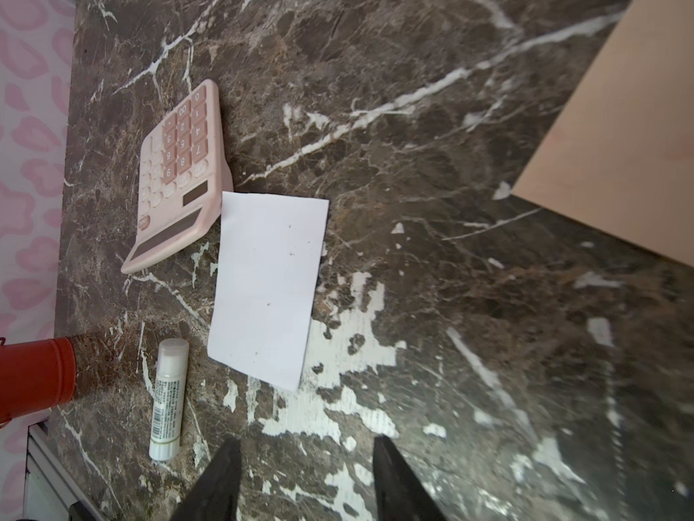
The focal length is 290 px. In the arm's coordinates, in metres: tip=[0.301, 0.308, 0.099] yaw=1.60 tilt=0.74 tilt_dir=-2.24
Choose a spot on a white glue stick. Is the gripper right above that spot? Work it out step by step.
White glue stick: at (173, 353)
Going straight down, the gripper lands at: (392, 351)
Error right in the picture ≈ -0.187 m
Error up in the picture ≈ -0.029 m
Picture right, in the arm's axes = (cos(yaw), sin(yaw)) = (cos(1.60), sin(1.60)) = (-0.029, 1.000)
Picture up, in the arm's axes = (-sin(yaw), cos(yaw)) = (-1.000, -0.029)
Move = error right × picture right + error up × picture up = -0.187 × (-0.029, 1.000) + (-0.029) × (-1.000, -0.029) = (0.034, -0.186) m
Goal = tip + move = (0.301, 0.308) + (0.034, -0.186) = (0.335, 0.122) m
Distance to move = √(0.034² + (-0.186)²) = 0.189 m
Lined up (within 0.02 m)? 0.189 ≥ 0.02, so no
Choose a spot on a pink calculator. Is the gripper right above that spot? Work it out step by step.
Pink calculator: at (184, 170)
Going straight down, the gripper lands at: (392, 351)
Error right in the picture ≈ -0.174 m
Error up in the picture ≈ 0.120 m
Picture right, in the arm's axes = (cos(yaw), sin(yaw)) = (cos(1.60), sin(1.60)) = (-0.029, 1.000)
Picture up, in the arm's axes = (-sin(yaw), cos(yaw)) = (-1.000, -0.029)
Move = error right × picture right + error up × picture up = -0.174 × (-0.029, 1.000) + 0.120 × (-1.000, -0.029) = (-0.115, -0.177) m
Goal = tip + move = (0.301, 0.308) + (-0.115, -0.177) = (0.186, 0.131) m
Distance to move = √((-0.115)² + (-0.177)²) = 0.211 m
Lined up (within 0.02 m)? 0.211 ≥ 0.02, so no
